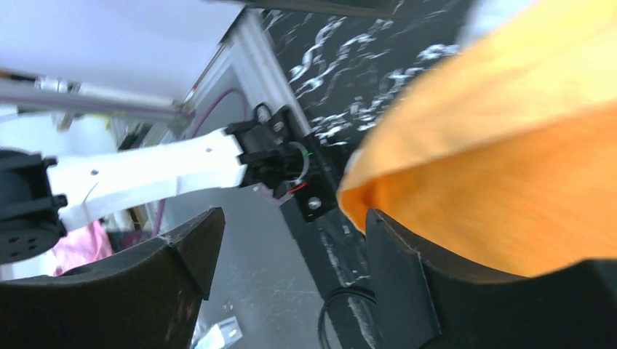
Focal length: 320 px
The camera is separated from the surface at column 189, row 78 by 0.70 m.
From the surface at column 198, row 41 to the surface at column 327, row 295 it is 0.54 m.
Taking the surface at column 164, row 324 as the reference, the surface at column 305, row 204 is farther away by 0.44 m.
